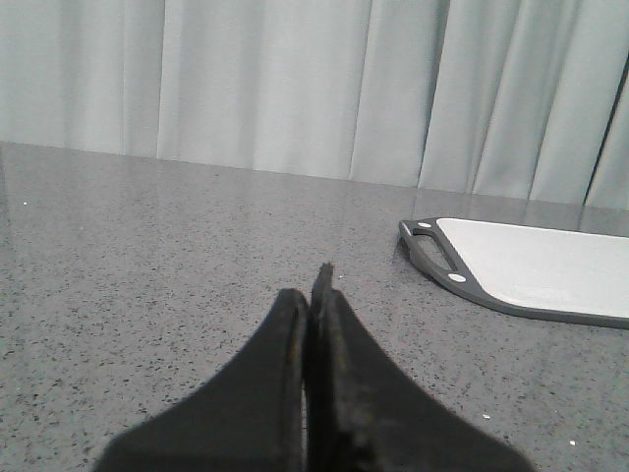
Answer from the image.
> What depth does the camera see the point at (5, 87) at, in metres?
about 0.742m
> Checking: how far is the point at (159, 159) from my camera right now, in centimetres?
about 78.2cm
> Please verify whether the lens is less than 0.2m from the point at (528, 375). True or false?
false
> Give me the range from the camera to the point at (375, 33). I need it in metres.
about 0.720m
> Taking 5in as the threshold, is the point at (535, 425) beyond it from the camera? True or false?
true
